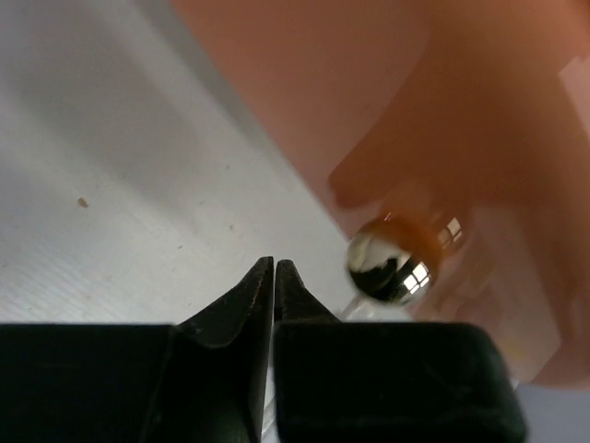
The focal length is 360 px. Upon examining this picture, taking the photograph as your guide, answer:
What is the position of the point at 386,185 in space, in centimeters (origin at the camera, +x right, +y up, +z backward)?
(2.6, 1.0, -9.5)

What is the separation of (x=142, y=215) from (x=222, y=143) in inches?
3.14

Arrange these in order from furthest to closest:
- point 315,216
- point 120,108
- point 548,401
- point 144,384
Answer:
1. point 548,401
2. point 315,216
3. point 120,108
4. point 144,384

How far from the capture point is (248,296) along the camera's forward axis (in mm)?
100

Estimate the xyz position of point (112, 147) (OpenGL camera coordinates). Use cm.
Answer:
(-11.4, 5.0, -23.2)

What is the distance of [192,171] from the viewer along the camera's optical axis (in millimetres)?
266

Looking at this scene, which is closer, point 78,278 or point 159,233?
point 78,278

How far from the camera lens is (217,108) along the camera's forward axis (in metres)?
0.268

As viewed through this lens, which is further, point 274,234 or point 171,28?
point 274,234

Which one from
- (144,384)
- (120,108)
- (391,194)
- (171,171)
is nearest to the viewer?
(144,384)

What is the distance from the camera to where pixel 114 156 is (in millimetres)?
234

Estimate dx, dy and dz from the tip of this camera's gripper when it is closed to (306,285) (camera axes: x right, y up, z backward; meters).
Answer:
(0.023, -0.042, -0.205)

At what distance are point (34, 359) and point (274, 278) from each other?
93 mm

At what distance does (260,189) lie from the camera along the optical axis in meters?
0.303

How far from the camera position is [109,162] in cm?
23.3

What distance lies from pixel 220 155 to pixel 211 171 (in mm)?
14

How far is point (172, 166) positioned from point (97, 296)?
103 millimetres

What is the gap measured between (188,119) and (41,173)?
0.099 meters

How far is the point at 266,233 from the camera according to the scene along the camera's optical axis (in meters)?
0.315

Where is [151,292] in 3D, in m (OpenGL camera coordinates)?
(-0.100, -0.049, -0.265)

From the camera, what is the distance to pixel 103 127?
227 millimetres

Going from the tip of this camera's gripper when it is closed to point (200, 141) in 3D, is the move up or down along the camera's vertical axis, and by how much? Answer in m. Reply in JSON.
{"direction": "up", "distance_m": 0.078}

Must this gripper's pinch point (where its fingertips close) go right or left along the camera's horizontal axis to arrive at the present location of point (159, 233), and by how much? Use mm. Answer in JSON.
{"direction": "left", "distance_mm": 87}

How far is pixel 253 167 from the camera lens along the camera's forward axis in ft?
0.971

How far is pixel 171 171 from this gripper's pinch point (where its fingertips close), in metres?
0.144

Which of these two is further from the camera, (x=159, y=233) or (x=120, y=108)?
(x=159, y=233)

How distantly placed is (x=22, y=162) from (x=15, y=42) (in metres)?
0.064
